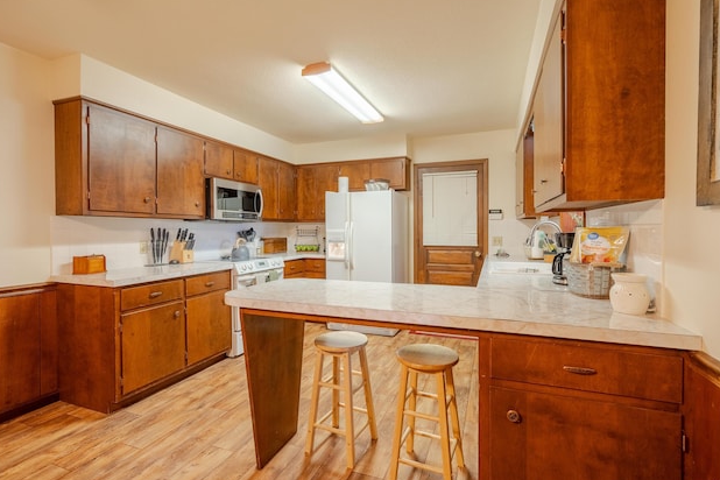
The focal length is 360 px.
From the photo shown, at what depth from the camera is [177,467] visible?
1.83m

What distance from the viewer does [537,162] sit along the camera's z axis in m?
2.05

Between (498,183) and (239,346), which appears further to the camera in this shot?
(498,183)

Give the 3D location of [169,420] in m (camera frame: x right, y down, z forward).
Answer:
(-1.24, 1.17, 2.30)

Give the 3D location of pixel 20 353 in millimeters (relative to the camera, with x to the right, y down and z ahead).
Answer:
(-2267, 759, 2355)

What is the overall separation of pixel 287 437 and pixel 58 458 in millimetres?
1213

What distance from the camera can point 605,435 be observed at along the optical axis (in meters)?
1.13

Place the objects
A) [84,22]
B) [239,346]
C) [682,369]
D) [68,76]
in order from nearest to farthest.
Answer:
[682,369]
[84,22]
[68,76]
[239,346]

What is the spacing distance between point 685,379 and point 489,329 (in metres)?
0.55

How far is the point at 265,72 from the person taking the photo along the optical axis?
2.82m

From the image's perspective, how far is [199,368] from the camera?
10.1 feet

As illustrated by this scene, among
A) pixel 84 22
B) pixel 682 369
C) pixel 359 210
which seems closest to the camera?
pixel 682 369

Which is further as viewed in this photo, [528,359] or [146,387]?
[146,387]

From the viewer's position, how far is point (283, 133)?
4.54m

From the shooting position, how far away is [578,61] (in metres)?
1.32

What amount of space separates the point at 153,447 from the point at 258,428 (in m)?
0.71

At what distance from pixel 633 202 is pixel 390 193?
279 centimetres

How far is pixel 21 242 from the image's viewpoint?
7.91ft

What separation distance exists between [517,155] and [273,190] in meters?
2.95

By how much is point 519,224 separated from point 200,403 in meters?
3.86

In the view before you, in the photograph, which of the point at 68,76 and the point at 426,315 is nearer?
the point at 426,315

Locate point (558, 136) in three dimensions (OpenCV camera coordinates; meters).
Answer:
(0.83, -0.43, 1.49)

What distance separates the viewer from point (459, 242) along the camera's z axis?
184 inches
